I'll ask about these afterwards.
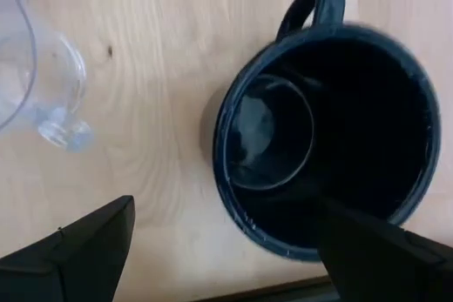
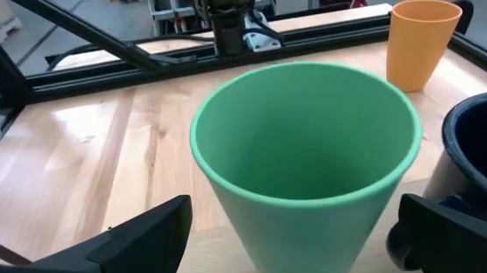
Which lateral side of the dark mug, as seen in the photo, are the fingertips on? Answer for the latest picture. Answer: Left
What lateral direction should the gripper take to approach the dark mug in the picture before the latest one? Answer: Right
